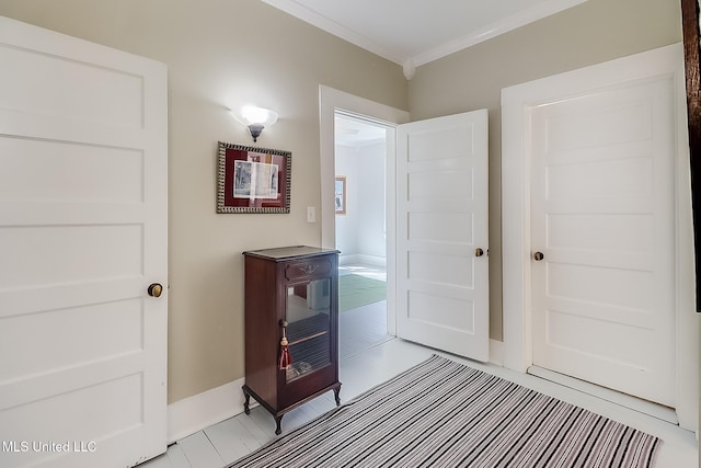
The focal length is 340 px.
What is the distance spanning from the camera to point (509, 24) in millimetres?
2584

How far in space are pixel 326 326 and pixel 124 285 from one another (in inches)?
44.9

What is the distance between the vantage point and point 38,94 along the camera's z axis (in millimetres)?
1436

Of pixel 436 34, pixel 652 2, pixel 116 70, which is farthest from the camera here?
pixel 436 34

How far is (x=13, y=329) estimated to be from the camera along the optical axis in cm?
141

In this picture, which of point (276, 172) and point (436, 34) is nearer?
point (276, 172)

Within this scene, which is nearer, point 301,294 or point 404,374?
point 301,294

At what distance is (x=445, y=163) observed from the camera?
290 cm

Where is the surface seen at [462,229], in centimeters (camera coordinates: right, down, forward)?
(94, -4, 282)

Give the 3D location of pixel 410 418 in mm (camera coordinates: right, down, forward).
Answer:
(367, 1132, 2068)

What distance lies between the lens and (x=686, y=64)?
2.74 ft

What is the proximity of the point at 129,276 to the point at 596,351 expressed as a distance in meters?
3.00

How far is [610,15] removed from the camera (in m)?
2.18

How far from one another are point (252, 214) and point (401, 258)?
5.18ft

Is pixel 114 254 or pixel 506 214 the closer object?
pixel 114 254

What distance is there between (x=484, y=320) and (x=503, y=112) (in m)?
1.66

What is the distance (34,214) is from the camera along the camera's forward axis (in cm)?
143

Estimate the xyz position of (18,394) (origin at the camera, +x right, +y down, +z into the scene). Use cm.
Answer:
(-139, 67, 141)

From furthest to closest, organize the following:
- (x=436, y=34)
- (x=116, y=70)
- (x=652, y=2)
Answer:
(x=436, y=34) > (x=652, y=2) > (x=116, y=70)

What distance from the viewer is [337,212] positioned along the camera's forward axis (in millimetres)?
7695

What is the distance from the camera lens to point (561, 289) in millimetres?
2541

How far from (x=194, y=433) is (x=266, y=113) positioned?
6.46 ft

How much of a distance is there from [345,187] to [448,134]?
498 centimetres
